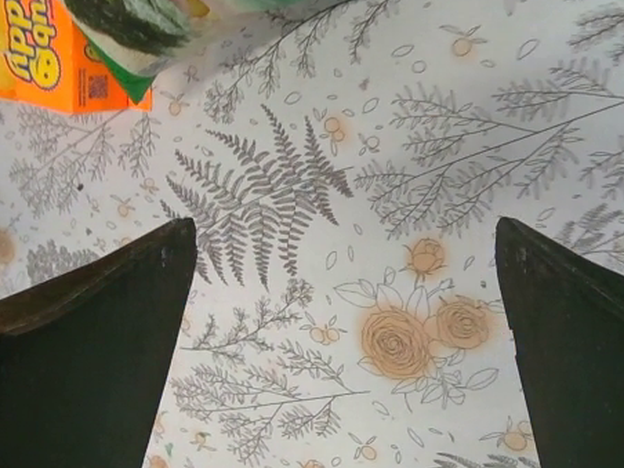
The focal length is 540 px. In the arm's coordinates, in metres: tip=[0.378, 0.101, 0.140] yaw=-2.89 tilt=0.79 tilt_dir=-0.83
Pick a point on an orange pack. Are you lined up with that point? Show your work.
Orange pack: pixel (3, 37)
Spot straight below the gripper: (458, 156)
Offset right in the picture ≈ -0.265 m
Offset up in the picture ≈ 0.058 m
Picture right, in the arm's axes = (cos(yaw), sin(yaw)) = (cos(-2.89), sin(-2.89)) = (-0.969, -0.249)
Picture up, in the arm's axes = (-sin(yaw), cos(yaw)) = (0.249, -0.969)
Move = offset right × picture right + offset up × picture up = -0.265 × (-0.969, -0.249) + 0.058 × (0.249, -0.969) = (0.271, 0.010) m
New position = tip + move = (0.378, 0.101) + (0.271, 0.010) = (0.649, 0.111) m
Distance to move = √(0.271² + 0.010²) = 0.271 m
Lined up (within 0.02 m)? 0.271 ≥ 0.02, so no
